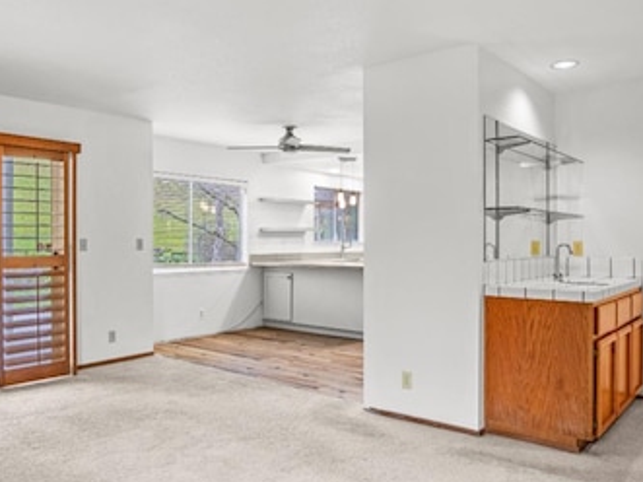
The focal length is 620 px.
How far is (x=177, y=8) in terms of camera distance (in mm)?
3083

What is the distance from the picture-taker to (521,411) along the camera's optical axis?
372cm

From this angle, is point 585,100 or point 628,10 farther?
point 585,100

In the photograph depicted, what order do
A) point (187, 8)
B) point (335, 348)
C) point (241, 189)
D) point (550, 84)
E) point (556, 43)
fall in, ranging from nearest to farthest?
point (187, 8) < point (556, 43) < point (550, 84) < point (335, 348) < point (241, 189)

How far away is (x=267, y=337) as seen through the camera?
7.30 m

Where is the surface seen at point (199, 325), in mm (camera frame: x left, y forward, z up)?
(1465, 7273, -1003)

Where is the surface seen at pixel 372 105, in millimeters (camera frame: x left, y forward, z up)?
(-331, 4200, 910)

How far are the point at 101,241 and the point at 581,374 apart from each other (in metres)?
4.07

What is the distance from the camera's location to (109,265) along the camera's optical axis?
5.62m

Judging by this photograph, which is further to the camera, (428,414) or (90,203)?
(90,203)

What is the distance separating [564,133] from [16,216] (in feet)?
14.4

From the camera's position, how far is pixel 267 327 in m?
8.05

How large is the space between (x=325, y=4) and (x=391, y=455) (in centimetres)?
238

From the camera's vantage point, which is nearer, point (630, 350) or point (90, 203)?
point (630, 350)

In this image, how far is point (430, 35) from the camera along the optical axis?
3598 millimetres

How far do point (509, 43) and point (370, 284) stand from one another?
173 cm

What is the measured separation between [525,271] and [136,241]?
11.5 feet

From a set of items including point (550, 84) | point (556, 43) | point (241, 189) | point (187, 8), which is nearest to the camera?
point (187, 8)

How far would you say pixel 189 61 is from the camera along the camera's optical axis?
3.99m

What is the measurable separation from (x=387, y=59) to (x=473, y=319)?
1728 millimetres

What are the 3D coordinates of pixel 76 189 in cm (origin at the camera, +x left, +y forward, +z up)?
(216, 531, 45)

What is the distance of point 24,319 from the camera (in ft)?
15.8

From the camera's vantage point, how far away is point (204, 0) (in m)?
2.99
